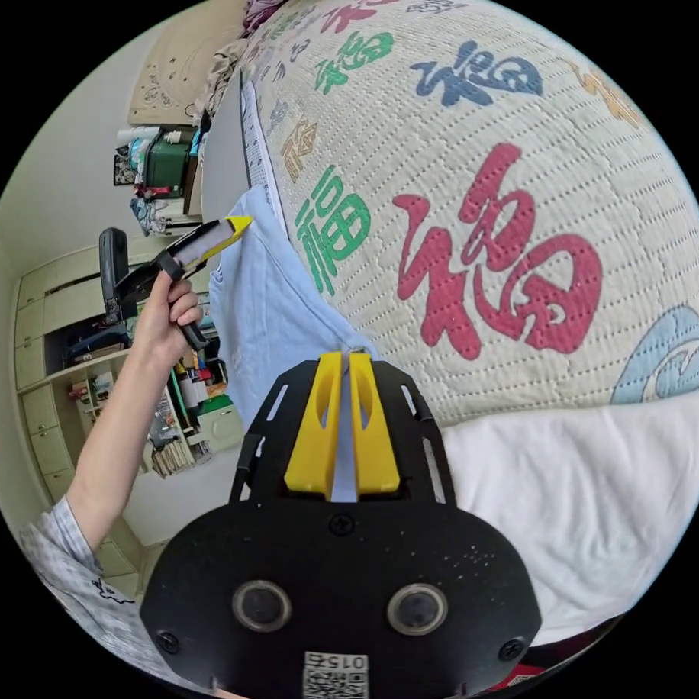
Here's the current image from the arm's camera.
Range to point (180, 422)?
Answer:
About 2.019 m.
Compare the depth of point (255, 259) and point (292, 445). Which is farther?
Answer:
Point (255, 259) is further away.
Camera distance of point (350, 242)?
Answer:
It's about 0.204 m away.
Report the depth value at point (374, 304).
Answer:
It's 0.203 m away.
